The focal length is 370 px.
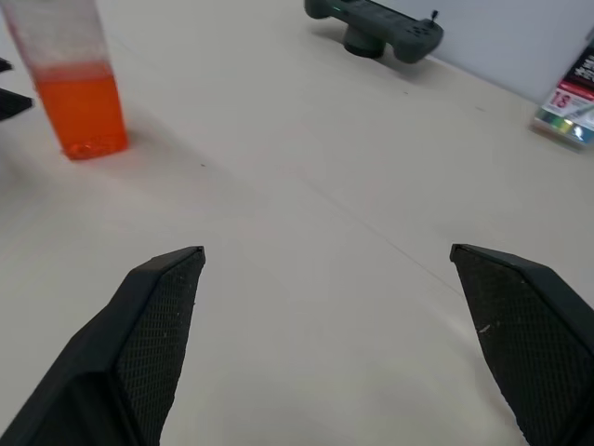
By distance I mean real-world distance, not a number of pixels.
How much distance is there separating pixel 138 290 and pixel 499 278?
7.7 centimetres

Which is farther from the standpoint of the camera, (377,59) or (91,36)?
(377,59)

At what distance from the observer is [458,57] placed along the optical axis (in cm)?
56.1

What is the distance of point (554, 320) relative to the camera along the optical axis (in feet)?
0.213

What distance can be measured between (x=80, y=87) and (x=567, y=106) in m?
0.509

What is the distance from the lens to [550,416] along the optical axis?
6.5 centimetres

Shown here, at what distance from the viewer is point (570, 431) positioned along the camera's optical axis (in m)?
0.063

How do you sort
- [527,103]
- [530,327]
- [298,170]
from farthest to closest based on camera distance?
[527,103], [298,170], [530,327]

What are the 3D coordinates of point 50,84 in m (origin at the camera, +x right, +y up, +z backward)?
(-0.174, 0.098, -0.254)

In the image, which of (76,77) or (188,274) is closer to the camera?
(188,274)

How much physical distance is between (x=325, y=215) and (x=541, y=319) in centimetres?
23.9

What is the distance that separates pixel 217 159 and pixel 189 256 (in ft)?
0.839

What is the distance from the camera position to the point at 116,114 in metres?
0.298

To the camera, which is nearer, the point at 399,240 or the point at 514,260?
the point at 514,260

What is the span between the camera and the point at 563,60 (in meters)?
0.480

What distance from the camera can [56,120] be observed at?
273 millimetres

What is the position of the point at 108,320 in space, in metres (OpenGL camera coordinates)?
(-0.033, -0.017, -0.063)

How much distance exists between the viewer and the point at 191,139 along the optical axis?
0.351 metres

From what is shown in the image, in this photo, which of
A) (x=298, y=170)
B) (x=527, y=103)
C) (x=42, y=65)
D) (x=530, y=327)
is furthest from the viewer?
(x=527, y=103)

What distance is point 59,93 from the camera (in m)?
0.261

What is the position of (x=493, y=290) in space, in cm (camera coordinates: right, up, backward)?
(4.5, -1.5, -8.4)

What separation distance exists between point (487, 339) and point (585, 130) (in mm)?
468

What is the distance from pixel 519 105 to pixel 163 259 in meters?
0.571
